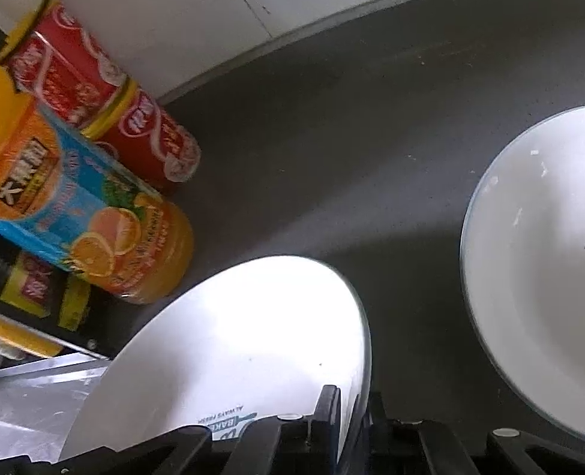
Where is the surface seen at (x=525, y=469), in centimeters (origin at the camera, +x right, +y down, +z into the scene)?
(4.0, 4.0, 6.2)

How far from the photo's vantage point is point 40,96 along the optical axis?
0.29 metres

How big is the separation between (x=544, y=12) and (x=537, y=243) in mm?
209

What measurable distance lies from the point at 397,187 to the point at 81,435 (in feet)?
0.76

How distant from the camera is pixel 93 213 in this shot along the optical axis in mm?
265

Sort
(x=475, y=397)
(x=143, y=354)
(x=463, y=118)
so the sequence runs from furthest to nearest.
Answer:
(x=463, y=118) > (x=143, y=354) > (x=475, y=397)

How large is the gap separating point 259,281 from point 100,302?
8.72 inches

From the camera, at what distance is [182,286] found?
333 millimetres

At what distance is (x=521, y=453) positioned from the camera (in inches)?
2.66

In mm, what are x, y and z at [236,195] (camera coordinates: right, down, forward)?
(-44, -34, 350)

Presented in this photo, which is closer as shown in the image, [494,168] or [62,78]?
[494,168]

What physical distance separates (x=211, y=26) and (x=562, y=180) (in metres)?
0.29

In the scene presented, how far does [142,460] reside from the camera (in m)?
0.08

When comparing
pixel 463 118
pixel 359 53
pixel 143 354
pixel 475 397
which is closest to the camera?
pixel 475 397

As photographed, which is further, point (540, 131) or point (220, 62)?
point (220, 62)

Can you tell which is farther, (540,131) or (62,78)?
(62,78)

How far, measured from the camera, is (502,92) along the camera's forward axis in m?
0.27

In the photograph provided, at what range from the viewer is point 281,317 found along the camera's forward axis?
19.9 cm

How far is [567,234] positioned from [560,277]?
0.02 meters

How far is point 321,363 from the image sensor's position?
0.18 meters

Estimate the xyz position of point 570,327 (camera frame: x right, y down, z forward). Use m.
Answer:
(0.136, 0.042, 0.185)

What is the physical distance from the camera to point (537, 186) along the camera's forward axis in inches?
8.22

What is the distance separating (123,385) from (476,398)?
0.18 metres
